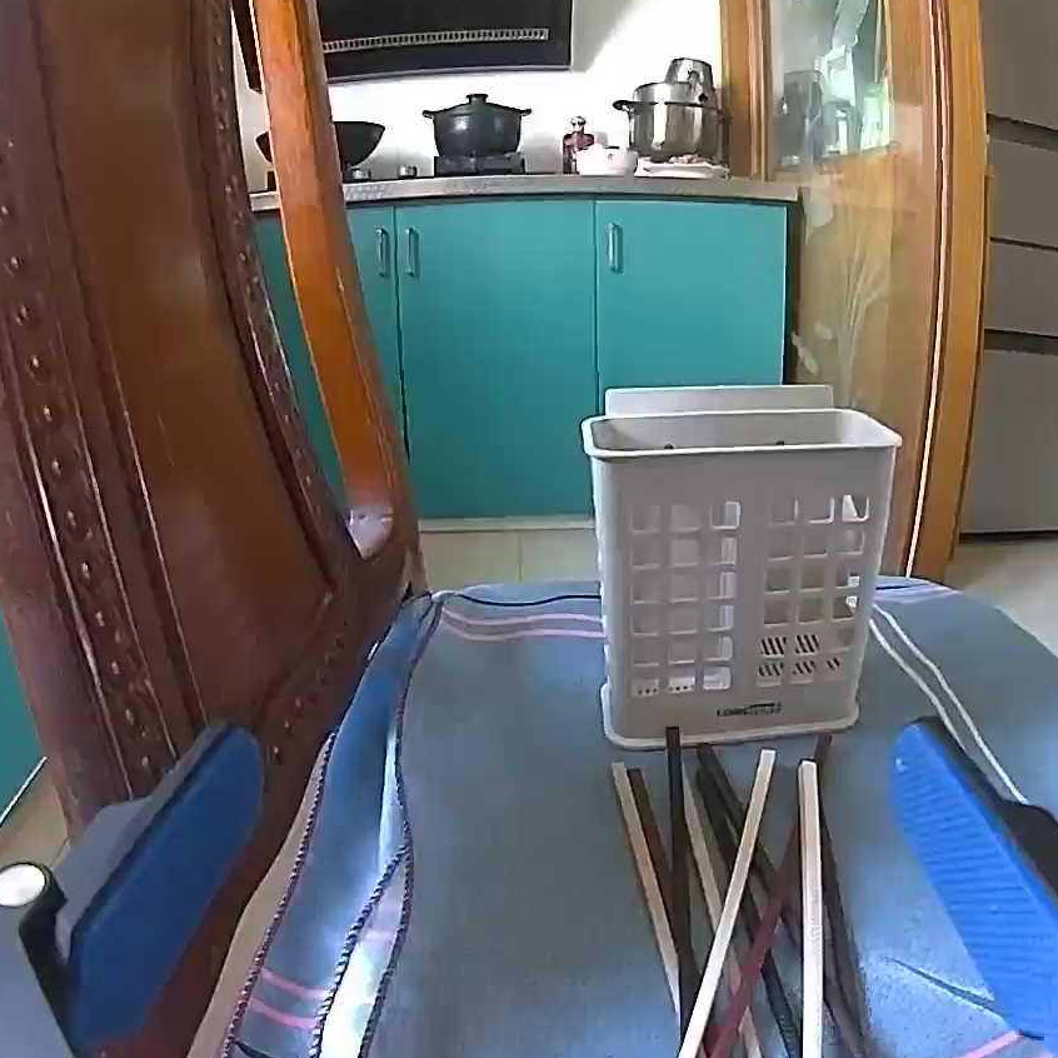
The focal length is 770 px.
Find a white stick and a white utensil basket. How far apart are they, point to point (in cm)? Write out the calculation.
White stick: pixel (760, 790), depth ~ 33.2 cm
White utensil basket: pixel (739, 514), depth ~ 34.4 cm
Offset across the image ~ 12.8 cm
Depth offset = 34.4 - 33.2 = 1.2 cm
Distance = sqrt(offset across the image**2 + depth offset**2) = sqrt(12.8**2 + 1.2**2) = 12.9 cm
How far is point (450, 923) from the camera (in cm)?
27.3
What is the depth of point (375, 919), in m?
0.271
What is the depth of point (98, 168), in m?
0.199
